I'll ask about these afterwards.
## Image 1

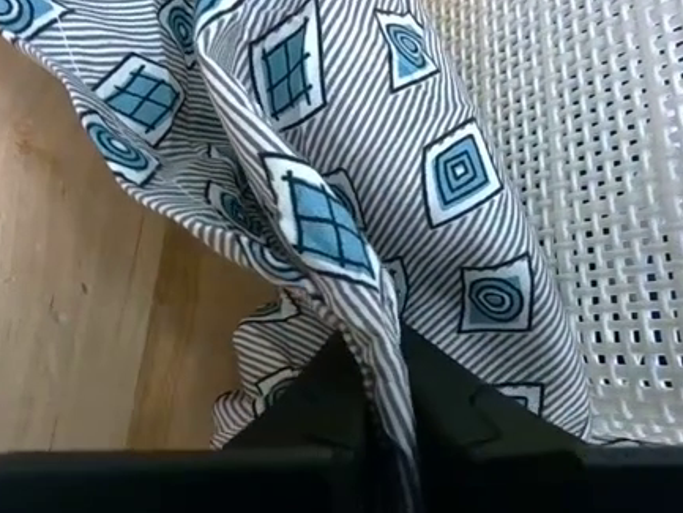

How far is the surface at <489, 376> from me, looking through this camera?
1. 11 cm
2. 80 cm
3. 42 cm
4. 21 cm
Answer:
1. 11 cm
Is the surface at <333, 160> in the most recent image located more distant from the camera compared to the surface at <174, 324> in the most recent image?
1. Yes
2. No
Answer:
2. No
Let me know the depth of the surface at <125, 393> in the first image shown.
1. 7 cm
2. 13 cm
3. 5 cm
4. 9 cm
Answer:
2. 13 cm
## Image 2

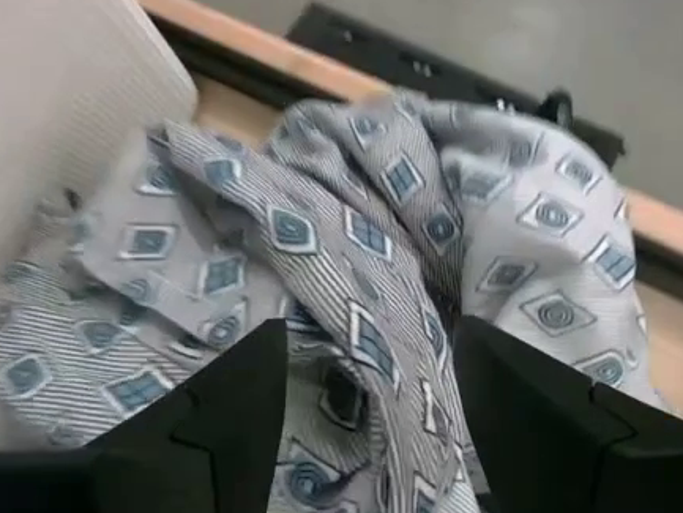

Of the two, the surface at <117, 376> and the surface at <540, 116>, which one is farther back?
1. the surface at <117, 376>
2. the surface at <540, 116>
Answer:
2. the surface at <540, 116>
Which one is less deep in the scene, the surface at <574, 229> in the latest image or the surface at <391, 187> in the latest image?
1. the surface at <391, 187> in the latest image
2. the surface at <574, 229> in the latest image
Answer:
2. the surface at <574, 229> in the latest image
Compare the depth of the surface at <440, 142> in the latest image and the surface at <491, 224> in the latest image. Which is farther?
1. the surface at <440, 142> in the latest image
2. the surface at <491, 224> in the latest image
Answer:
1. the surface at <440, 142> in the latest image
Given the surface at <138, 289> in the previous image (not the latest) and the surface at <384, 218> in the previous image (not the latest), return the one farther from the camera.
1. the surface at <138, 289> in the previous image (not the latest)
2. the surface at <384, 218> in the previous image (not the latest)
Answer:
1. the surface at <138, 289> in the previous image (not the latest)
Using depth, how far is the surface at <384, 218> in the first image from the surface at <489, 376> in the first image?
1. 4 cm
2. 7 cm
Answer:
1. 4 cm
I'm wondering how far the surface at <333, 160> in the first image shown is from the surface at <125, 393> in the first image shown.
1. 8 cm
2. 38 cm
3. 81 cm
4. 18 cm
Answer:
1. 8 cm
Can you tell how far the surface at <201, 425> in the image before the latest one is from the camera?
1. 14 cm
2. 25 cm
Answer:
1. 14 cm
